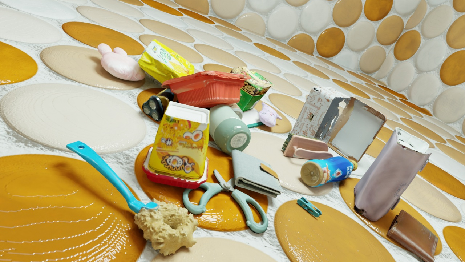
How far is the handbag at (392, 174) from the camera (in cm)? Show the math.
Edges: (417, 137), (362, 215)
Physical size ~ 22.5 cm
Apparent size = sqrt((417 - 362)**2 + (215 - 137)**2) = 95 px
Focal length ~ 330 px
Distance from the camera = focal length * physical size / apparent size = 330 * 22.5 / 95 = 78.2 cm
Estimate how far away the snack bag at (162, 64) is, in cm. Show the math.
Edges: (150, 42), (193, 73)
Physical size ~ 15.6 cm
Apparent size = sqrt((193 - 150)**2 + (73 - 42)**2) = 53 px
Distance from the camera = focal length * physical size / apparent size = 330 * 15.6 / 53 = 97.1 cm
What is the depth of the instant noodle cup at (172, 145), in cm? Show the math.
Edges: (176, 102), (176, 186)
Physical size ~ 15.1 cm
Apparent size = 186 - 102 = 84 px
Distance from the camera = focal length * physical size / apparent size = 330 * 15.1 / 84 = 59.3 cm
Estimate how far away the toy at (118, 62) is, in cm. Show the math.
Edges: (100, 43), (141, 80)
Physical size ~ 15.4 cm
Apparent size = sqrt((141 - 100)**2 + (80 - 43)**2) = 55 px
Distance from the camera = focal length * physical size / apparent size = 330 * 15.4 / 55 = 92.4 cm
